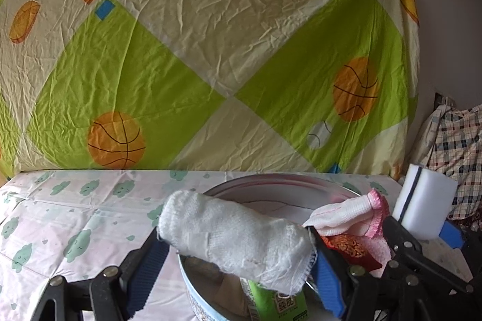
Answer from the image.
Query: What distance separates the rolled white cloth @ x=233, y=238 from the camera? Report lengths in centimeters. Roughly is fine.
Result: about 9cm
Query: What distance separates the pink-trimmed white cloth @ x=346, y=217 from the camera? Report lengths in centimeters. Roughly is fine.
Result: about 20cm
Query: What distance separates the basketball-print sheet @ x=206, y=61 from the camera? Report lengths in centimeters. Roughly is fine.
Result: about 34cm
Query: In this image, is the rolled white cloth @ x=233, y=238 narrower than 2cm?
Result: no
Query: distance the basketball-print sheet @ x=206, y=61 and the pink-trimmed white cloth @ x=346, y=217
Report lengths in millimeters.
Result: about 341mm
